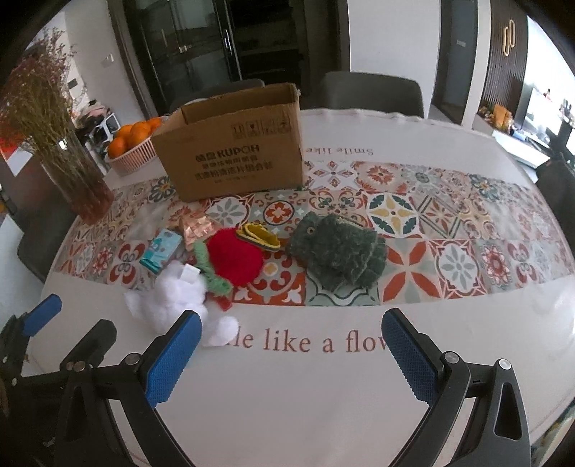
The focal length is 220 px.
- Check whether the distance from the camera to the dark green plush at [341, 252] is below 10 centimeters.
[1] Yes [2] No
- 2
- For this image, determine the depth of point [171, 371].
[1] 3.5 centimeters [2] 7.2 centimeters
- 2
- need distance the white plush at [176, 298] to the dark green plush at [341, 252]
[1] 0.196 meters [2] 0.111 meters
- 1
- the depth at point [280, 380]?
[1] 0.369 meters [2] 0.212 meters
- 2
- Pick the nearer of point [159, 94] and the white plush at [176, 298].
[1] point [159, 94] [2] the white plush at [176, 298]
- 2
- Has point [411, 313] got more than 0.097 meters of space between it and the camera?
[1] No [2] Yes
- 2
